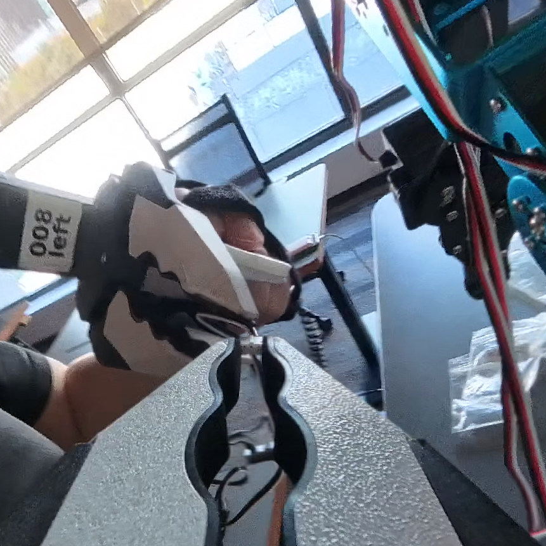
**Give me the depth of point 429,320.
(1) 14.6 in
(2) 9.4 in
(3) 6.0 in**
1

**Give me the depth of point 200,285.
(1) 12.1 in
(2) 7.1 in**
2

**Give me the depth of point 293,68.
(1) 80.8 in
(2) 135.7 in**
2

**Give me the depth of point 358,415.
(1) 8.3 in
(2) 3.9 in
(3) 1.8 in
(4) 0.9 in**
2

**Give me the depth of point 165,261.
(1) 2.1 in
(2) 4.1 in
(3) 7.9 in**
3

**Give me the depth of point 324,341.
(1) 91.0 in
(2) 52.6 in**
1

